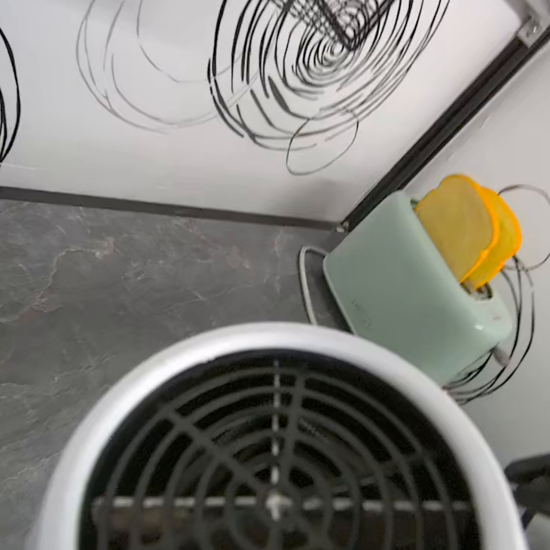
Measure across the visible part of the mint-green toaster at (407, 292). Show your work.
True span ~ 22.2 cm
Edges: (352, 231), (472, 364)
Span in pixels = sqrt((472 - 352)**2 + (364 - 231)**2) = 179 px
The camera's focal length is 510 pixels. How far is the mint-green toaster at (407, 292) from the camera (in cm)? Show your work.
Distance = focal length * true span / span in pixels = 510 * 22.2 / 179 = 63.3 cm
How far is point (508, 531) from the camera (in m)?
0.068
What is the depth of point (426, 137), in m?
0.842
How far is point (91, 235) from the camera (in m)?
0.521
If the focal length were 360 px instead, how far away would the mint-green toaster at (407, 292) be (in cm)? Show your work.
Distance = focal length * true span / span in pixels = 360 * 22.2 / 179 = 44.6 cm
